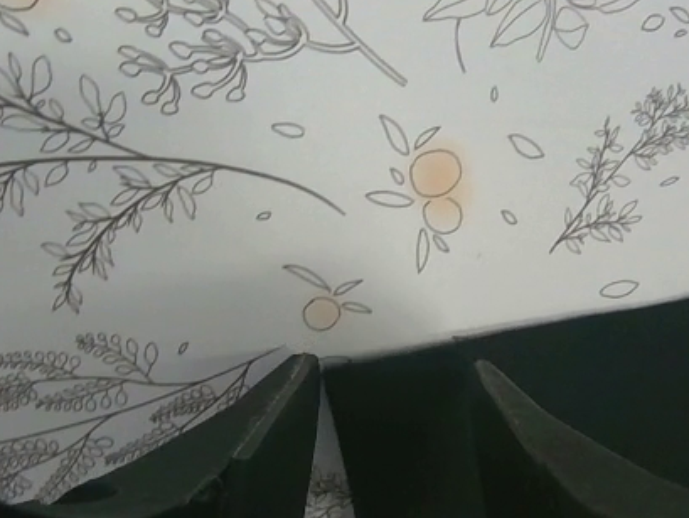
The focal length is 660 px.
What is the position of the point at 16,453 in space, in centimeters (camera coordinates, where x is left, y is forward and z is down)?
(6.9, 14.2, 4.1)

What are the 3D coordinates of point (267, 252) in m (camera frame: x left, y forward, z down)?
(0.017, 0.150, -0.001)

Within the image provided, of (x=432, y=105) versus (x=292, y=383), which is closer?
(x=292, y=383)

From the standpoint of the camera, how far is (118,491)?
0.075 m

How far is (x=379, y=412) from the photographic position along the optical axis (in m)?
0.157

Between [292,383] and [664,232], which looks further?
[664,232]

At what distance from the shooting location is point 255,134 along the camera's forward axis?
0.147 metres

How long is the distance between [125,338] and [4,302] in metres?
0.025

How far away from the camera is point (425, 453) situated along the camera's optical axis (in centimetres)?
15.9

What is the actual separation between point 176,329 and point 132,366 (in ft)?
0.040

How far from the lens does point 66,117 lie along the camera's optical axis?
14.0 cm

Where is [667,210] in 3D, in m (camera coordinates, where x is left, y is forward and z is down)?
(-0.086, 0.169, -0.013)

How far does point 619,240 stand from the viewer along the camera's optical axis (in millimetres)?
167

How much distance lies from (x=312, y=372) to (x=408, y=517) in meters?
0.047

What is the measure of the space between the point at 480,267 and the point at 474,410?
3.7 cm

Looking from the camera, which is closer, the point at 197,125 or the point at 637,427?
the point at 197,125

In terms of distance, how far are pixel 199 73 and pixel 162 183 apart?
0.024m

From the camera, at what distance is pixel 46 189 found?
140 mm

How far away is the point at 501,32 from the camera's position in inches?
6.17

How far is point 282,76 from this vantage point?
147 mm

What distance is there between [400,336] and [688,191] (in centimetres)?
8.7
